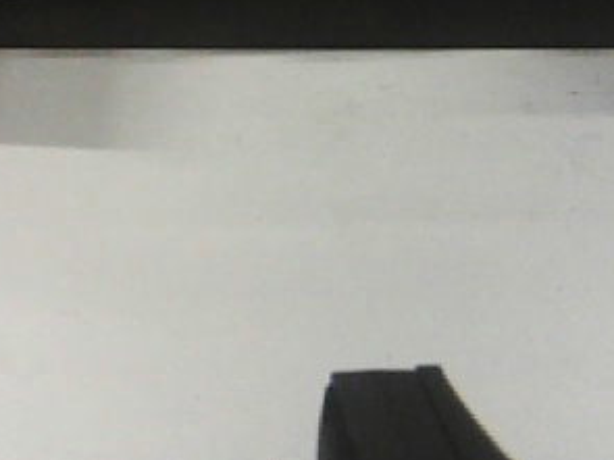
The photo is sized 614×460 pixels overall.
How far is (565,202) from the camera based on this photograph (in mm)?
615

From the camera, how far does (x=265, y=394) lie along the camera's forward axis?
0.50m

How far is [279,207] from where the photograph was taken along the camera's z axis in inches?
23.24

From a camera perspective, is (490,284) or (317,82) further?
(317,82)

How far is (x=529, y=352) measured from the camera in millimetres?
540

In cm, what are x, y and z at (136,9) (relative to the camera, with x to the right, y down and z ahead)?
(-11.3, -14.8, 67.4)

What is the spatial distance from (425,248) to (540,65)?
188 mm

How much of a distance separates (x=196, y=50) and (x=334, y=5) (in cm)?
9.6

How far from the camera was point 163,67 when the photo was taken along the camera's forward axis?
66.5cm

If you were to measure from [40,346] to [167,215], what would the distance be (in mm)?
111

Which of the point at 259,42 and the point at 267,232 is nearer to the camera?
the point at 267,232

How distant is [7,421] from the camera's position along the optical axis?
0.48 metres

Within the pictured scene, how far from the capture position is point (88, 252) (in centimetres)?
55.2

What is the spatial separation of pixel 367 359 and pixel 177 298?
10.1 cm

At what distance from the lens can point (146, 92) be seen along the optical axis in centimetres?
64.7

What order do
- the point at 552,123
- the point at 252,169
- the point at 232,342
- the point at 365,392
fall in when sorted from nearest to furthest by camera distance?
the point at 365,392
the point at 232,342
the point at 252,169
the point at 552,123

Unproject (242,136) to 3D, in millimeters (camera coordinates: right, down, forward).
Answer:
(-39, -57, 627)

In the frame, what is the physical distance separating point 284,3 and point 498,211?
203 millimetres

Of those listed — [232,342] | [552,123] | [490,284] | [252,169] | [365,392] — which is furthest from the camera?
[552,123]

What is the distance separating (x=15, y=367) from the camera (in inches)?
19.57

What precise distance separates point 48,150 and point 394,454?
1.751ft

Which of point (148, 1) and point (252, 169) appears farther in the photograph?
point (148, 1)

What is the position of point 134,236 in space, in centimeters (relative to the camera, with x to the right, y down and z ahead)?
(-9.5, 0.4, 56.4)
